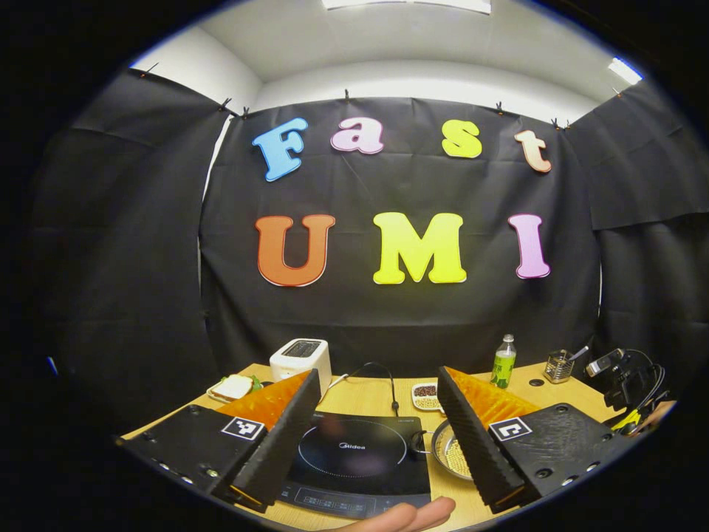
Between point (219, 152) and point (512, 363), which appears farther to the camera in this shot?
point (219, 152)

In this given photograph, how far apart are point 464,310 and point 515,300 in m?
0.212

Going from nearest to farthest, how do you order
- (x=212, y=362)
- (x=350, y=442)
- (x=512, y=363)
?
(x=350, y=442) → (x=512, y=363) → (x=212, y=362)

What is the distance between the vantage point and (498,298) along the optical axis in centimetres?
74.7

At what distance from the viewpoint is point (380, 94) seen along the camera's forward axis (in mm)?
916

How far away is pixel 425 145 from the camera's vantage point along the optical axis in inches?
33.63

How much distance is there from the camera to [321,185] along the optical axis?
2.935 feet

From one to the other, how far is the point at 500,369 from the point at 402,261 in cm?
52.9

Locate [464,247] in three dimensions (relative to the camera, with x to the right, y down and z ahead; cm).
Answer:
(41.0, -7.9, 81.0)

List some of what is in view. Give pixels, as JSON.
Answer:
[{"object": "cooktop", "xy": [351, 451]}]

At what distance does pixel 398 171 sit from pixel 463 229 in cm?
36.8

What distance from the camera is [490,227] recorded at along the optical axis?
2.595 ft

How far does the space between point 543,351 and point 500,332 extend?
0.232 m

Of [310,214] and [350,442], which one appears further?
[310,214]

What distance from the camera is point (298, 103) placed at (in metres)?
0.950

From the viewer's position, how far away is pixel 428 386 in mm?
595

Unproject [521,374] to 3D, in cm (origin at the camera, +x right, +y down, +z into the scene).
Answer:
(54.5, 42.1, 56.6)

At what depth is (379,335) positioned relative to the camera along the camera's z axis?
80.5 cm
